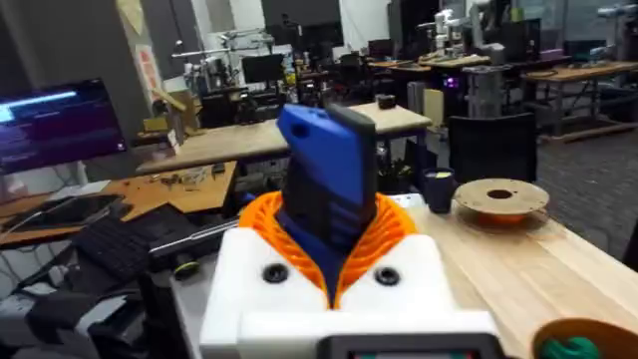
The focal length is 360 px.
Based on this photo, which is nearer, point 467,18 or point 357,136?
point 357,136

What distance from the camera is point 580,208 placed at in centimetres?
247.6

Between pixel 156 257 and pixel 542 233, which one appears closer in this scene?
pixel 156 257

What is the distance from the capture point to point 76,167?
1950 mm

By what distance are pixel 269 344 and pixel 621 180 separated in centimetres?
353.5

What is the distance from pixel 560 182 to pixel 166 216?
2966 millimetres

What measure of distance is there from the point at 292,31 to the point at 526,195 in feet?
17.574

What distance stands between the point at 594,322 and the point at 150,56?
11.979 feet

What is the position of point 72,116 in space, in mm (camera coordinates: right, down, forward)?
(-1203, -278, 1743)

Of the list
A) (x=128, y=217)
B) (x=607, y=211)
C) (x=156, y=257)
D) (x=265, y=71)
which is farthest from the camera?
(x=265, y=71)

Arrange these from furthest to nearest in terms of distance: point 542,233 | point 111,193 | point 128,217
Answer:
point 111,193
point 128,217
point 542,233

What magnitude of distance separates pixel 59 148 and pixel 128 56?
4.257ft

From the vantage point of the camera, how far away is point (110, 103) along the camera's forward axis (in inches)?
69.80

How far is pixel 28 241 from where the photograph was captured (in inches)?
51.80

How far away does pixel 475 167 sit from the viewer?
6.323 ft

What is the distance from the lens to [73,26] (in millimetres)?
2600

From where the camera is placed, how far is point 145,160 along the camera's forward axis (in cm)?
237.2

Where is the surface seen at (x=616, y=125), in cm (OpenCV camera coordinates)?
(313.4, -52.5, 388.6)

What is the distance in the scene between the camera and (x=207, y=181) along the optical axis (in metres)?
1.738

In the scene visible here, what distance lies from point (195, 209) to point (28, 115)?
101.2 centimetres

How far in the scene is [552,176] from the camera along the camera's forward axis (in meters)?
3.047

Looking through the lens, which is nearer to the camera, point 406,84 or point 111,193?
point 111,193

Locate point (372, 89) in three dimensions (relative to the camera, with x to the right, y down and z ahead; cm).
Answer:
(77.8, -135.0, 578.5)
